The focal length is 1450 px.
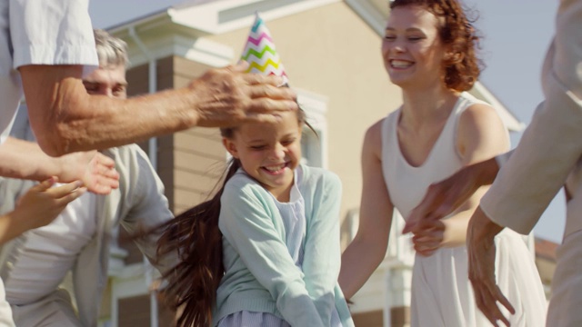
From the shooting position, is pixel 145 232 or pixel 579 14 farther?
pixel 145 232

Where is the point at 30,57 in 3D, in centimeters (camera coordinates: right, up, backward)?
(-63, 26, -353)

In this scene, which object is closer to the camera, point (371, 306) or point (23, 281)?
point (23, 281)

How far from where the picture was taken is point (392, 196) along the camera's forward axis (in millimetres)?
5793

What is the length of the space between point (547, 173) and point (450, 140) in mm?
2226

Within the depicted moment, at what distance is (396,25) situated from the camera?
225 inches

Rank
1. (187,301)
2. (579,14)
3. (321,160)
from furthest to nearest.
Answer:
(321,160), (187,301), (579,14)

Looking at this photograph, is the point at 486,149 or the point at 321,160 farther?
the point at 321,160

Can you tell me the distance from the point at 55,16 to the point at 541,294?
2.52 m

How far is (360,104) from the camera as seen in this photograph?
20578 mm

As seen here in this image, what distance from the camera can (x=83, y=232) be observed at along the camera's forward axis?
552cm

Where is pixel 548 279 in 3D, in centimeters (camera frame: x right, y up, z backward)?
(482, -217, -2716)

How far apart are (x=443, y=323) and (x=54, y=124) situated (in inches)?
88.4

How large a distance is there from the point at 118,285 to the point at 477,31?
12.7m

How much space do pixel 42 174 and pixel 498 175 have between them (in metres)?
1.50

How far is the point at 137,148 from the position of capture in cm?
579

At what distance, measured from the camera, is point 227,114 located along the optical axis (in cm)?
368

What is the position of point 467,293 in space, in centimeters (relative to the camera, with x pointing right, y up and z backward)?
(65, -48, -538)

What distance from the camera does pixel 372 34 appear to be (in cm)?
2114

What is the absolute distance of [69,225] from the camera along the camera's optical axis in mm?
5492

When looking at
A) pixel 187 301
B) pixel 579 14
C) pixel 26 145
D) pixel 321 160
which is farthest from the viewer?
pixel 321 160

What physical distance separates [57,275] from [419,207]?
2120 mm

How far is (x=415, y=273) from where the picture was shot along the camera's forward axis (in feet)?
18.3
